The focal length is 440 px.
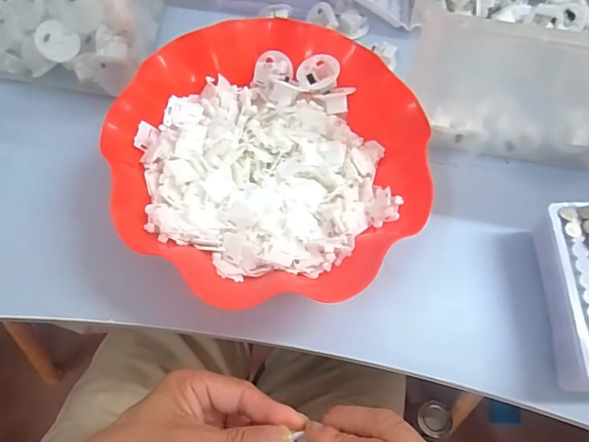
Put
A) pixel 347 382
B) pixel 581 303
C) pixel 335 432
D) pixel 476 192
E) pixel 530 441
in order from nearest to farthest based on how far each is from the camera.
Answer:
1. pixel 335 432
2. pixel 581 303
3. pixel 476 192
4. pixel 347 382
5. pixel 530 441

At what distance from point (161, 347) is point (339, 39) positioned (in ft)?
1.05

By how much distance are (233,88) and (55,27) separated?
14.8cm

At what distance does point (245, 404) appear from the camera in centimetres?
25.3

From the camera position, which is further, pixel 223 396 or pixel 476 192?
pixel 476 192

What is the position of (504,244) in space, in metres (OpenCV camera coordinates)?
(0.166, 0.021, 0.367)

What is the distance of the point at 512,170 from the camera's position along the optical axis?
40.5 cm

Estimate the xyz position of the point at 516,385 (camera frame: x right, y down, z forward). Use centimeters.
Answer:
(16.2, 12.2, 32.6)

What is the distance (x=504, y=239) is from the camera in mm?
369

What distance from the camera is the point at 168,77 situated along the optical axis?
0.35 metres

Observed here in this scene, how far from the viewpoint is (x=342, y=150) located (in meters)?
0.34

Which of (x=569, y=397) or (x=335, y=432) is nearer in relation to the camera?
(x=335, y=432)

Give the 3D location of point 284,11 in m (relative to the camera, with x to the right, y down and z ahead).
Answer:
(-0.012, -0.189, 0.437)

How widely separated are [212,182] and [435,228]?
0.599 feet

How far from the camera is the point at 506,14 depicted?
456 millimetres

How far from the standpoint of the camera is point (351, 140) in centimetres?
34.8

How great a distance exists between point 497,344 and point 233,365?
26.4 centimetres

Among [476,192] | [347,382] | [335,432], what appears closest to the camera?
[335,432]

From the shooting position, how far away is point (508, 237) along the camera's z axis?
0.37 metres

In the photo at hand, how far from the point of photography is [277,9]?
43.6 centimetres

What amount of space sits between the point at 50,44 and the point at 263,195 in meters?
0.21

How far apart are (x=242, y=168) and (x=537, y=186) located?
25.1 cm
